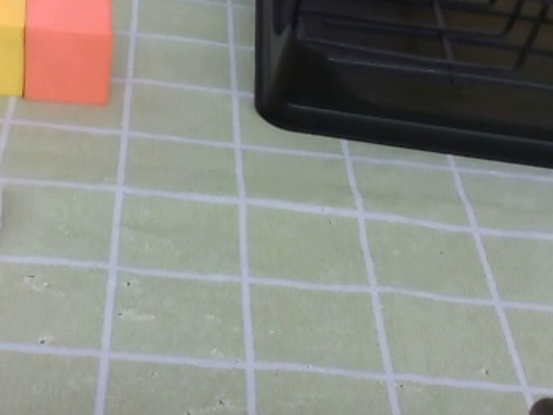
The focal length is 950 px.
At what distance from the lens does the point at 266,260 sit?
36.4cm

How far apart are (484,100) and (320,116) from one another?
2.85 inches

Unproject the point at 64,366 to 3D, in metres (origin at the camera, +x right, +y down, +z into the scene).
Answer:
(-0.070, 0.052, 0.310)

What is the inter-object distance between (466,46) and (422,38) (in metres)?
0.02

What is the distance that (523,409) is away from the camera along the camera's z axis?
12.99 inches

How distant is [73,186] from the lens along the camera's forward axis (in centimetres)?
37.8

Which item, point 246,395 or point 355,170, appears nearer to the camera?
point 246,395

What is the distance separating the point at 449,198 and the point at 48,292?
176mm

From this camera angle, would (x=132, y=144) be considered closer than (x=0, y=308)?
No

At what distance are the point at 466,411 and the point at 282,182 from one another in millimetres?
126

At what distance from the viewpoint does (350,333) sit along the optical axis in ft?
1.12

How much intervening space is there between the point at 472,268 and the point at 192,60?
174mm

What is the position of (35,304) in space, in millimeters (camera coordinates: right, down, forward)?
(-83, 34, 328)

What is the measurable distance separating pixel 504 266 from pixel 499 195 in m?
0.05

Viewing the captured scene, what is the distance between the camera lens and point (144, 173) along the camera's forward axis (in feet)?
1.28

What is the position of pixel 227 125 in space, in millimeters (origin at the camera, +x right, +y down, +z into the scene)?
(-22, -37, 428)

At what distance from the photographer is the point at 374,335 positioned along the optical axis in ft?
1.13

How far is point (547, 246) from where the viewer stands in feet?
1.31

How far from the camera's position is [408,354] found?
34.0 centimetres

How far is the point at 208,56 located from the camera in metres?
0.47

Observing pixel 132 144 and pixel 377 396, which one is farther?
pixel 132 144

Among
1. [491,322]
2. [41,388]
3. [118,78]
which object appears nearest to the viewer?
[41,388]

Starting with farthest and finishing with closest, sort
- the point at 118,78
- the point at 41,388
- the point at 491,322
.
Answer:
1. the point at 118,78
2. the point at 491,322
3. the point at 41,388
